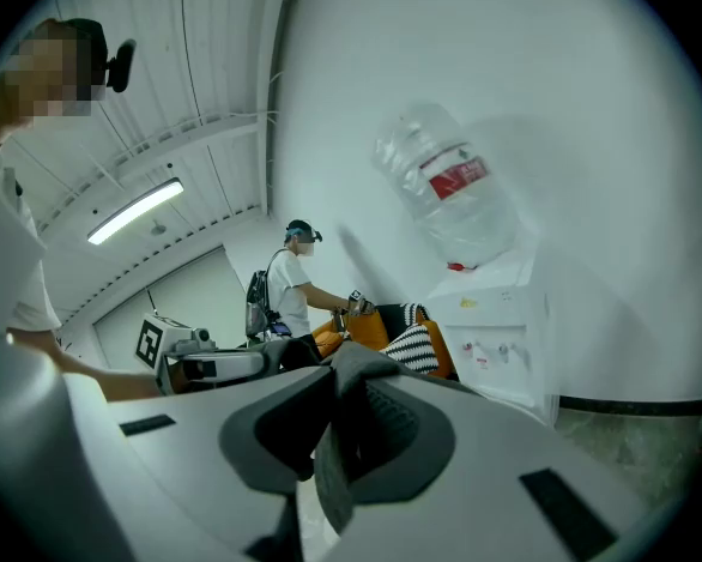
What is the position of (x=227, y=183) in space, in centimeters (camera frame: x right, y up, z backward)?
(-181.5, 143.5, -212.2)

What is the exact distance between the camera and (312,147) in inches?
48.67

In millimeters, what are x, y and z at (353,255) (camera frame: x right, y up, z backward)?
(26, 212, -1501)

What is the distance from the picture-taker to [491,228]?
36.7cm

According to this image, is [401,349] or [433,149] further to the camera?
[401,349]

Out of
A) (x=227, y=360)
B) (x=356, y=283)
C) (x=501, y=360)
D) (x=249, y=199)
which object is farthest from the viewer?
(x=249, y=199)

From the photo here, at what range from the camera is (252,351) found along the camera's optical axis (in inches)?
7.76

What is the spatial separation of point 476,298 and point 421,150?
0.388 meters

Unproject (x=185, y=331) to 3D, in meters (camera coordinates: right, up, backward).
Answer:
(-0.238, -0.075, -0.197)

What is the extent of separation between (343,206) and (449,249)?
101.6cm

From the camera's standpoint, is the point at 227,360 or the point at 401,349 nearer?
the point at 227,360

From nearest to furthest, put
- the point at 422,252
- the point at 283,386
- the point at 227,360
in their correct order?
1. the point at 283,386
2. the point at 227,360
3. the point at 422,252

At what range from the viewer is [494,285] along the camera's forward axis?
0.350 m

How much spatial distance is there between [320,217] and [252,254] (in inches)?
79.18

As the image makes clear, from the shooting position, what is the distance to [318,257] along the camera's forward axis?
2229mm

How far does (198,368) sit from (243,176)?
3001mm

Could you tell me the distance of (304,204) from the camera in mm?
1840

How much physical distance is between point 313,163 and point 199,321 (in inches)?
126.07

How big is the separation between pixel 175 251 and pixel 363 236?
11.552 ft

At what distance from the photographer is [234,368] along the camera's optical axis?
0.173m

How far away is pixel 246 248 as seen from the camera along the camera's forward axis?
298.4 cm

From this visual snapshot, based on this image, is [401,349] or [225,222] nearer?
[401,349]

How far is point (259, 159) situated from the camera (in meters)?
1.861
